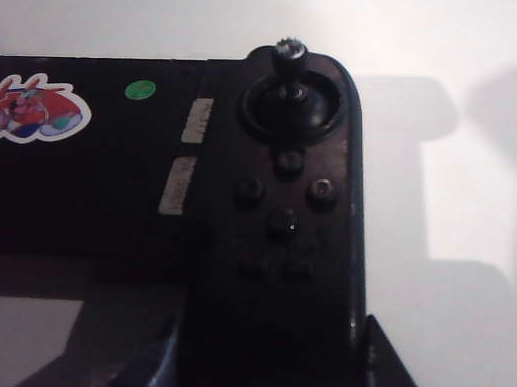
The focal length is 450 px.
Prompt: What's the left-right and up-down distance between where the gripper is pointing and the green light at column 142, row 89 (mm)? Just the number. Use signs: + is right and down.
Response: [-50, -18]

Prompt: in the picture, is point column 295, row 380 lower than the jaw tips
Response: yes

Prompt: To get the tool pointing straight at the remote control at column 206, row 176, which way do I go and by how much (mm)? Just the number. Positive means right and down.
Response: [-19, -15]

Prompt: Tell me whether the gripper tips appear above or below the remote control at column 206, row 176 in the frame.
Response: below

